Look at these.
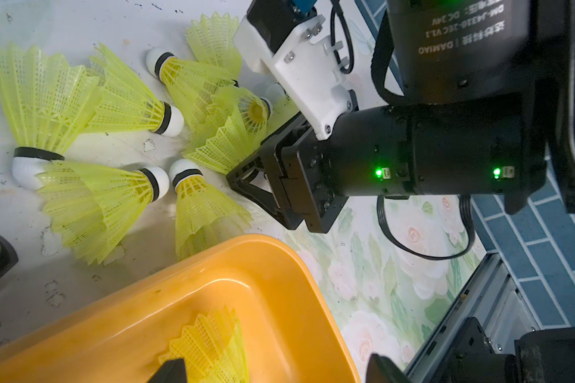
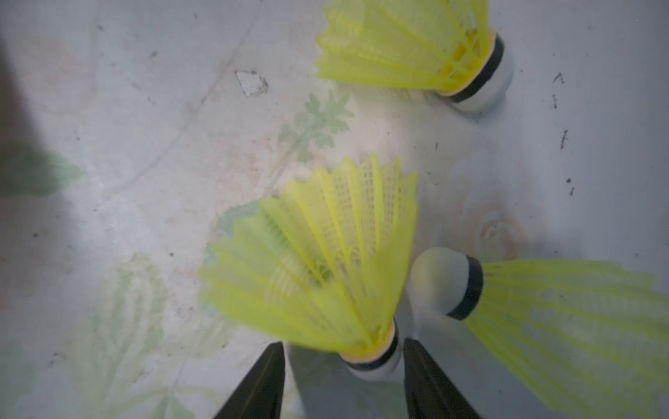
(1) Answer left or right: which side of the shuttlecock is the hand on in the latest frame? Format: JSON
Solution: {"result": "left"}
